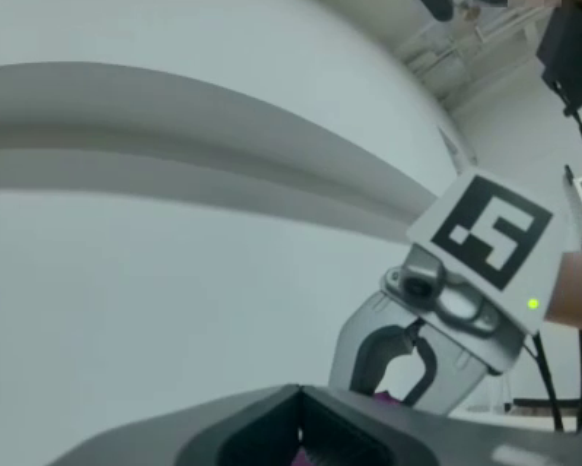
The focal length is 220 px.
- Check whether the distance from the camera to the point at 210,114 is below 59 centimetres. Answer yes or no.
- yes
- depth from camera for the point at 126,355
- Close to 25.0 centimetres.
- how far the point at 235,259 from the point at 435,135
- That's roughly 120.0 centimetres.
